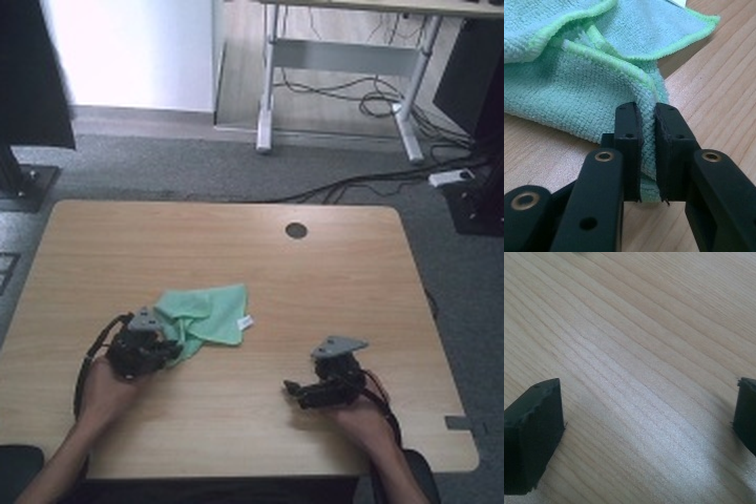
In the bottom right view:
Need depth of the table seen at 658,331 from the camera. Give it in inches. 5.0 inches
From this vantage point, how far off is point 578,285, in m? 0.143 metres
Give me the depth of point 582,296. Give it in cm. 13.8 centimetres
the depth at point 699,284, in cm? 14.3 centimetres
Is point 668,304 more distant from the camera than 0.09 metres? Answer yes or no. Yes
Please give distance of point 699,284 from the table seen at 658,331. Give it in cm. 4.6 centimetres
